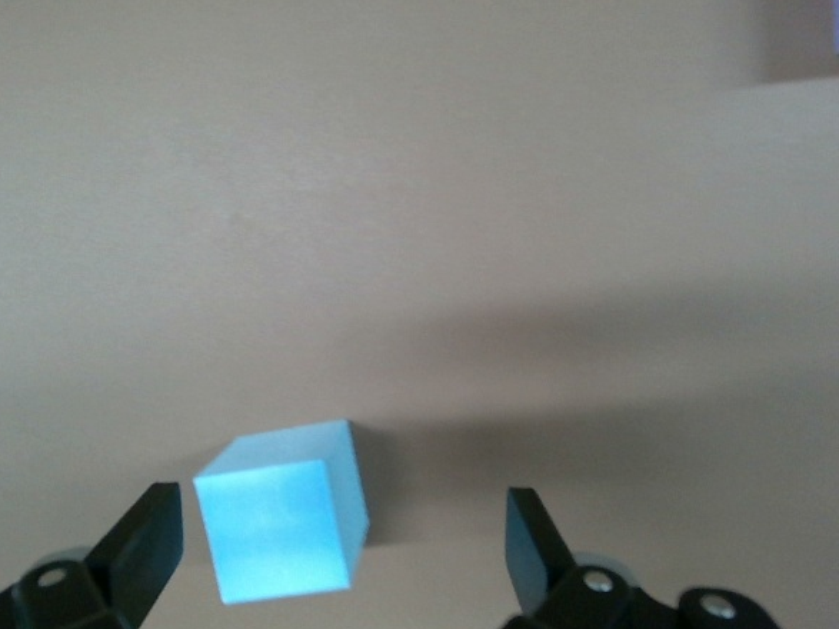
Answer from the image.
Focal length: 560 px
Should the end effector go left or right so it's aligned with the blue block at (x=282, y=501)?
Left.
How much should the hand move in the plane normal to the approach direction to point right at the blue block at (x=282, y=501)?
Move the gripper 30 mm left and 28 mm down.
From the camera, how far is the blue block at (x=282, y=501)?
220 mm, roughly.
